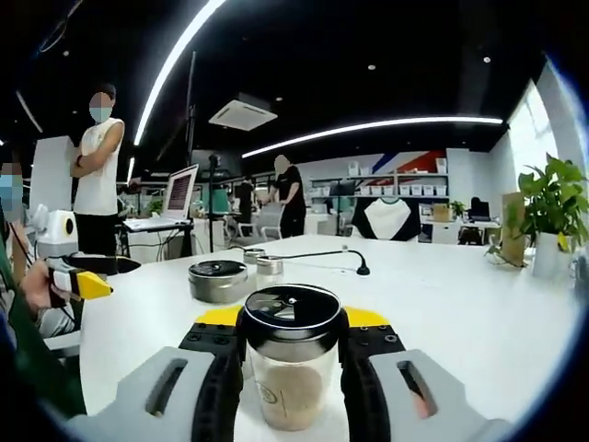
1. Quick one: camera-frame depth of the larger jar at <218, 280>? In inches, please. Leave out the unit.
5.5
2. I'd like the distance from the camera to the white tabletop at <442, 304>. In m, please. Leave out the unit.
0.260
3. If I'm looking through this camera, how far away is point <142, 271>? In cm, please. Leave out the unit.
42.9
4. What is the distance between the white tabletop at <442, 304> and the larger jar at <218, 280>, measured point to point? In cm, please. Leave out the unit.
38.0
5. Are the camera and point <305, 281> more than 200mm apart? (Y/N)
Y
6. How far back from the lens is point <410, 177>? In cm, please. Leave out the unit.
416.0
